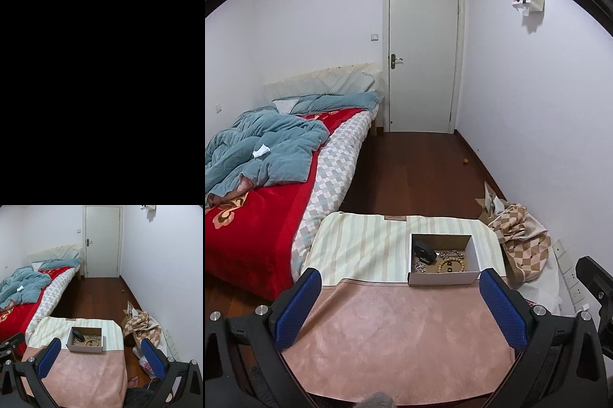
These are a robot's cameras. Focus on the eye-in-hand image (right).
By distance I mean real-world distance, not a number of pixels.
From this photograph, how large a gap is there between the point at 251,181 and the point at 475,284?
3.110 feet

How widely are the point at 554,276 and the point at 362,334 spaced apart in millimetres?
914

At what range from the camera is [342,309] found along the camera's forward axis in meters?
0.398

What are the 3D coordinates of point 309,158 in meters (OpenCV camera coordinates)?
(-0.447, -0.210, 0.769)

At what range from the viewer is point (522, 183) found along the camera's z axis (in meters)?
1.128

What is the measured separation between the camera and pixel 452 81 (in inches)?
77.28

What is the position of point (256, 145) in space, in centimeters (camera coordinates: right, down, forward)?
(-80.3, -32.7, 75.6)

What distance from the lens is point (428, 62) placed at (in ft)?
5.892

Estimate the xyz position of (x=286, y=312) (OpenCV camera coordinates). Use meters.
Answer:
(-0.054, 0.048, 0.062)

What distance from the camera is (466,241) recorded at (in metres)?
0.529

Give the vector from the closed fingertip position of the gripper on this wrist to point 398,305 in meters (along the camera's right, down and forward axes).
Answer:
(-0.017, 0.207, 0.294)

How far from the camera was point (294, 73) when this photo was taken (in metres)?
1.631

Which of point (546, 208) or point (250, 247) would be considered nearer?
point (250, 247)

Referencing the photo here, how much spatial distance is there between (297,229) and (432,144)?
6.236 feet

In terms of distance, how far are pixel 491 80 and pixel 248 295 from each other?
236.1cm

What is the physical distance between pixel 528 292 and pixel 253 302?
1421mm

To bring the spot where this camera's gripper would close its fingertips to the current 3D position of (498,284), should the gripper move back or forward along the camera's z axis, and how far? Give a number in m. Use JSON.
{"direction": "back", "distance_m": 0.039}

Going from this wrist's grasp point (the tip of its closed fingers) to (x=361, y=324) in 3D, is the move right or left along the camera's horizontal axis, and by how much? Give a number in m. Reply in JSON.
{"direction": "left", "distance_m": 0.102}

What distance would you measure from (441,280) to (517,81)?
53.13 inches

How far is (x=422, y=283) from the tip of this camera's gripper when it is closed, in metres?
0.371

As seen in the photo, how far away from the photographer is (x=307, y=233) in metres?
0.540

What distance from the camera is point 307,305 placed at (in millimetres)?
82

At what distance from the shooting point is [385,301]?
42.9 cm

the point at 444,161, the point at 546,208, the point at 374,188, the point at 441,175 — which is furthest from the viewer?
the point at 444,161

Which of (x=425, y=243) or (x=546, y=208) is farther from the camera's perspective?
(x=546, y=208)

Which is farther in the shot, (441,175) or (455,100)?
(455,100)

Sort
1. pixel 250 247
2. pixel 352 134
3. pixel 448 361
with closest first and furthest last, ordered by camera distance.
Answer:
pixel 448 361 < pixel 250 247 < pixel 352 134
